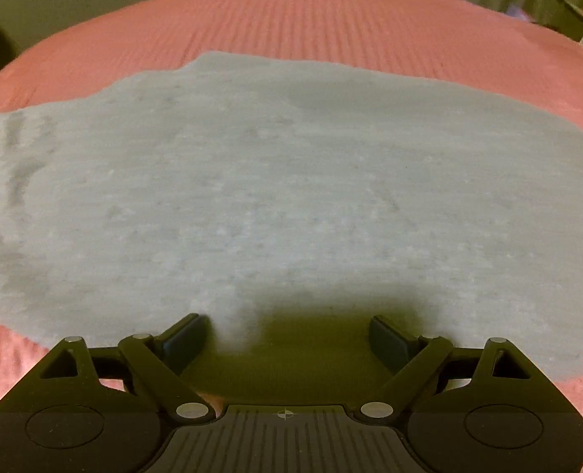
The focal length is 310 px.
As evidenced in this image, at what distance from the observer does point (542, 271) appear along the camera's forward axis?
0.142 meters

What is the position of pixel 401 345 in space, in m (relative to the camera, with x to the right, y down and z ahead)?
(0.040, 0.039, 0.102)

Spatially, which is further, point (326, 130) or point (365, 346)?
point (326, 130)

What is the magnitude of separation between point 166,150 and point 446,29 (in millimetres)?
410

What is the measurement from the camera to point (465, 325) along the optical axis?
13.3cm

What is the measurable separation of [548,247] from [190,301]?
21.4 centimetres

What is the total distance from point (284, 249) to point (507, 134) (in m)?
0.191

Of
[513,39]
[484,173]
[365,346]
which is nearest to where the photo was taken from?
[365,346]

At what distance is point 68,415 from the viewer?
47mm

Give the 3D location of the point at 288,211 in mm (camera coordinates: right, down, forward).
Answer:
(-2, -13, 163)

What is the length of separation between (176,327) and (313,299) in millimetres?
63

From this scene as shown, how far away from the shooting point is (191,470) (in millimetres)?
42

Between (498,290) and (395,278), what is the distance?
6.2 centimetres

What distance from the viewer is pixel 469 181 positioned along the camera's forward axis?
0.559 feet

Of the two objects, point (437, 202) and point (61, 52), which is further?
point (61, 52)

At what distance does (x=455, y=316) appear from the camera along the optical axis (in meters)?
0.135

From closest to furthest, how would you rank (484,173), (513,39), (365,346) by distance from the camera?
(365,346)
(484,173)
(513,39)

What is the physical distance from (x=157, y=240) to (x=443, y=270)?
0.152m

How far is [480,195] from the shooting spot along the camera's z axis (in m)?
0.166

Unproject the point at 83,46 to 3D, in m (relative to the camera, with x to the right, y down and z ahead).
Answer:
(-0.325, -0.304, 0.341)

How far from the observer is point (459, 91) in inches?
7.81

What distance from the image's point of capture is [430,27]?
32.7 centimetres
